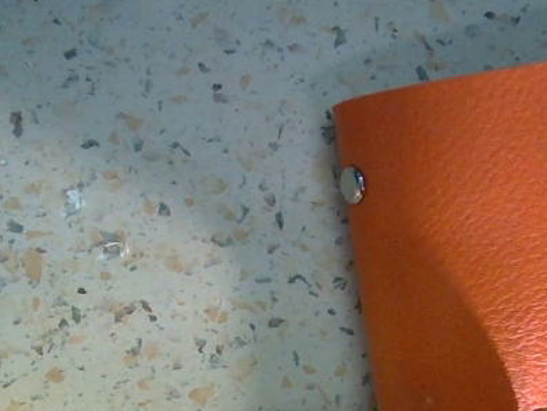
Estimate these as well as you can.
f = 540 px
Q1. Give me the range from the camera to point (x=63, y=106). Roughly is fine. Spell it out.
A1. Nine centimetres.

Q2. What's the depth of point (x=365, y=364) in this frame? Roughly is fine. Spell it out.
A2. Ten centimetres.

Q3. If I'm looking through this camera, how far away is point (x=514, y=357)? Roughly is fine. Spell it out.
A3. Nine centimetres.

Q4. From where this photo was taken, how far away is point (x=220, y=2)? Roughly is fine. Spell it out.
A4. Ten centimetres.

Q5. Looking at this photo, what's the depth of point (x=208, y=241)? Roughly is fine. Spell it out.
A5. Ten centimetres.

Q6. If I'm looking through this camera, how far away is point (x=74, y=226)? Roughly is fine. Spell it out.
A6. Nine centimetres.

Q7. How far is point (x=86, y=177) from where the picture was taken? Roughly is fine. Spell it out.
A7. Nine centimetres.

